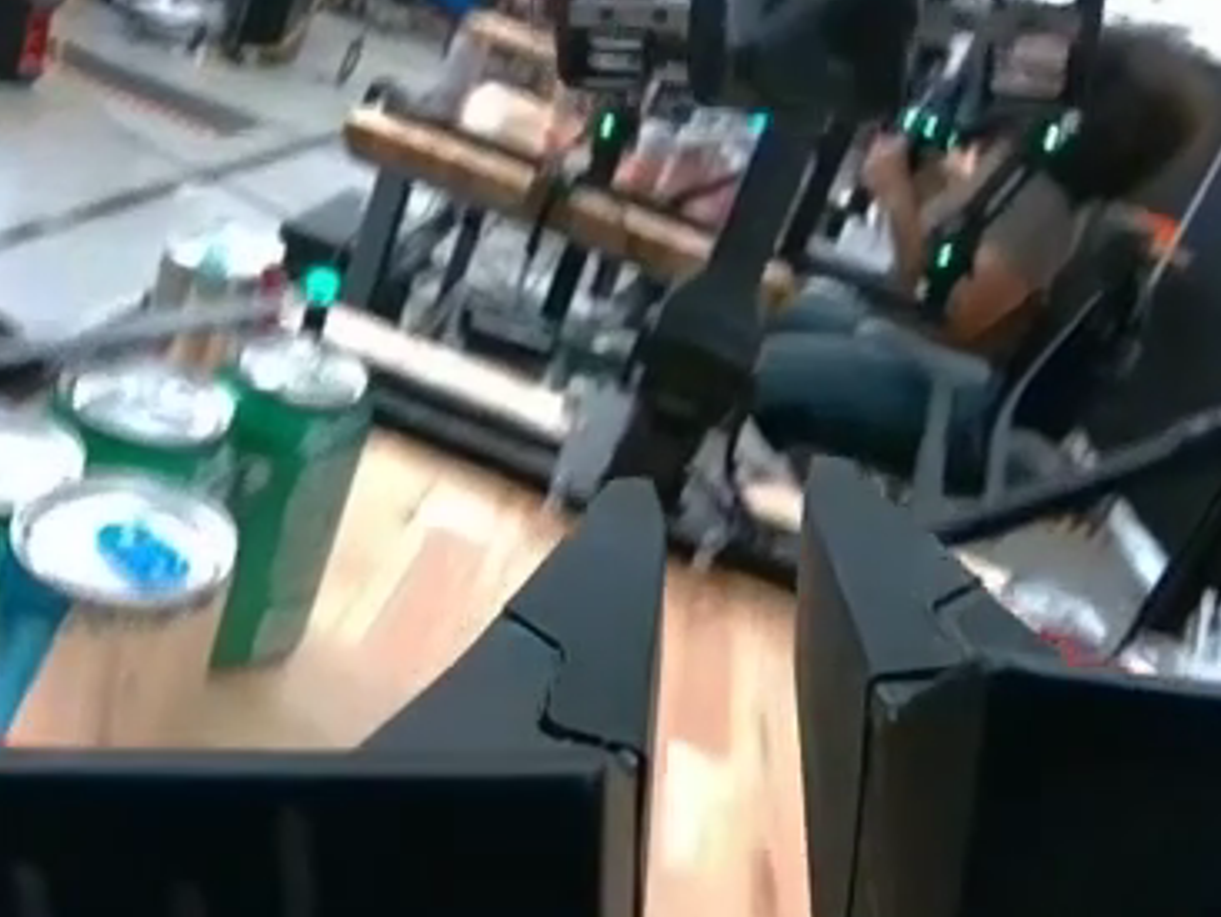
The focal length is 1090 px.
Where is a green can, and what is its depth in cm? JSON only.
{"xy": [298, 381], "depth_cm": 39.5}
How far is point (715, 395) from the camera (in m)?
0.711
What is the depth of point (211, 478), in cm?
34.9
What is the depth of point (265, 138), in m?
4.666
